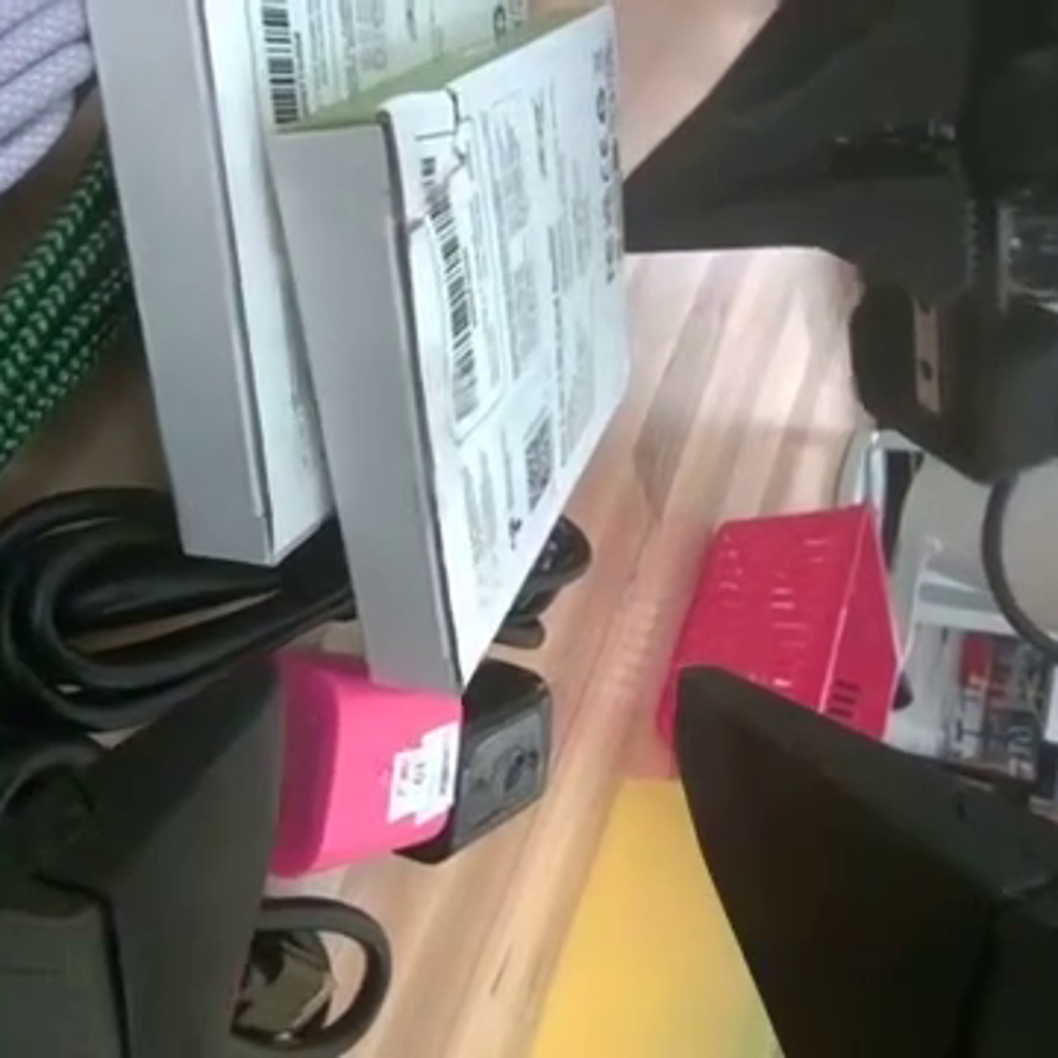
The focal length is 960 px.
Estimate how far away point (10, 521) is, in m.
0.12
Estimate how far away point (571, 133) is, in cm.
16.8
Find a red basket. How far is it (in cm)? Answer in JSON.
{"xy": [792, 618], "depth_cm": 34.0}
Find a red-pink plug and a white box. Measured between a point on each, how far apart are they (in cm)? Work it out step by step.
Red-pink plug: at (374, 736), depth ≈ 15.3 cm
White box: at (445, 177), depth ≈ 12.0 cm
Offset across the image ≈ 7.8 cm
Depth offset = 15.3 - 12.0 = 3.3 cm
Distance = sqrt(offset across the image^2 + depth offset^2) = sqrt(7.8^2 + 3.3^2) = 8.5 cm
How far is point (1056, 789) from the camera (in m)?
2.85
